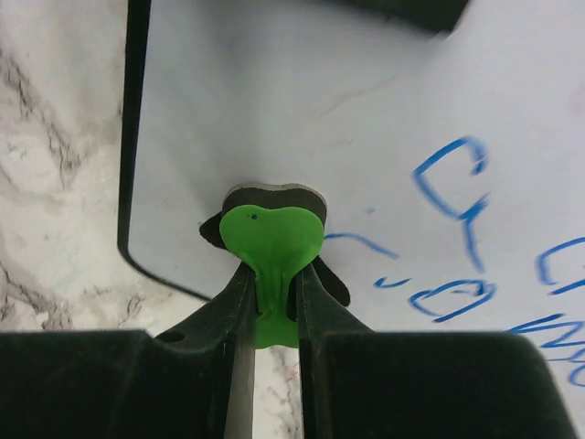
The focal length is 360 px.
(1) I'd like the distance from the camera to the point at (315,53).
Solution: 9.4 cm.
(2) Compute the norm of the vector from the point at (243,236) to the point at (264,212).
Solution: 1.2 cm.
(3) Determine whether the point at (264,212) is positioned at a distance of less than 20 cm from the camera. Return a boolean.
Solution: True
